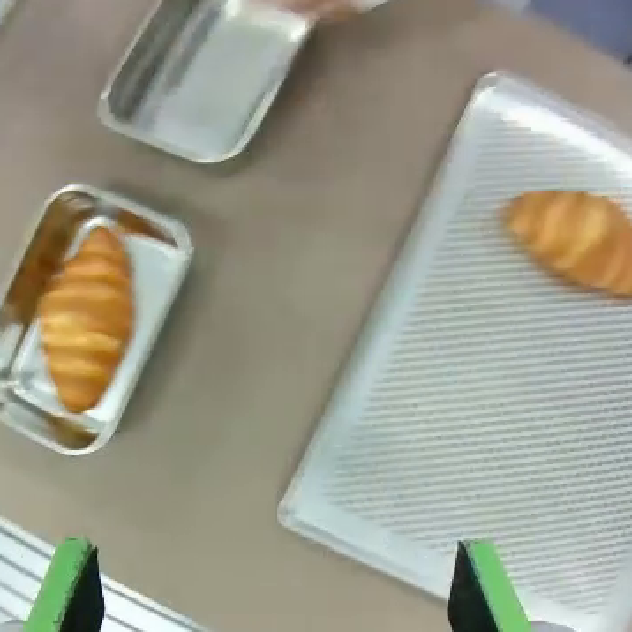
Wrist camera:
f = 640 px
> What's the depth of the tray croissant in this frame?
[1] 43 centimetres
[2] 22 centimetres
1
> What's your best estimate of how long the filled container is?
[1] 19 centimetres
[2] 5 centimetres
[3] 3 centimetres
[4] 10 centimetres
1
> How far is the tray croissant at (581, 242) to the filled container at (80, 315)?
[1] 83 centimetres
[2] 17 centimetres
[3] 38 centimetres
3
